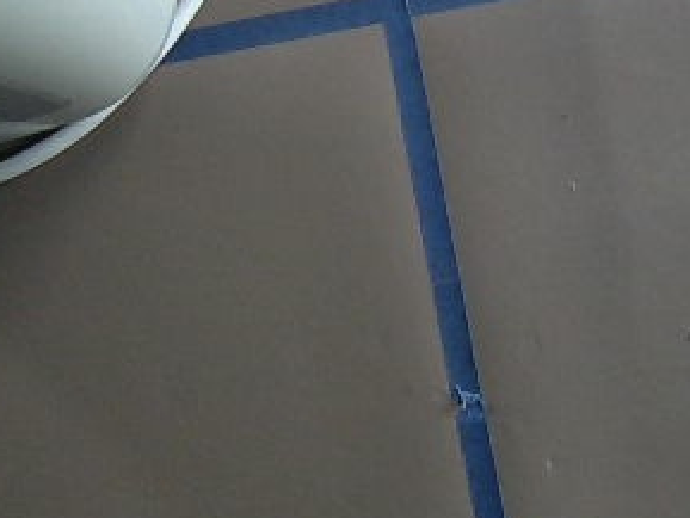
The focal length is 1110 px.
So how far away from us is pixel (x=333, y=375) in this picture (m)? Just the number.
0.373
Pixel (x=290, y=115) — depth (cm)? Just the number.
37.2
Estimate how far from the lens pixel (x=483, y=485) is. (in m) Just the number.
0.369
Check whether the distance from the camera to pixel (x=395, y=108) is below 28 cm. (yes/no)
No
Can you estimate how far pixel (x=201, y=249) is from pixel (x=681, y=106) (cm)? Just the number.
16.6
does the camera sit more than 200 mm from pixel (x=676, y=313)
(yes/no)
Yes
